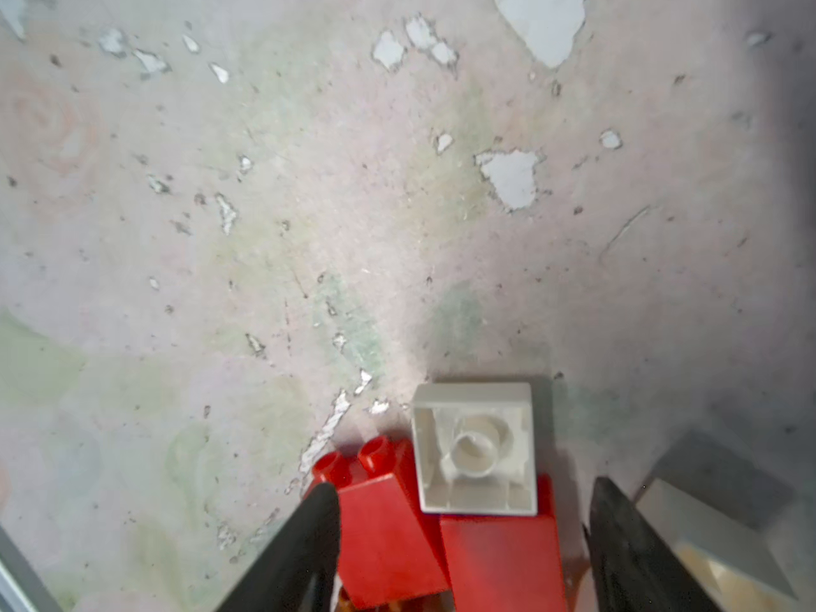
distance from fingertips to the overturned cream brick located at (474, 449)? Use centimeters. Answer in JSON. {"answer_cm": 2.4}
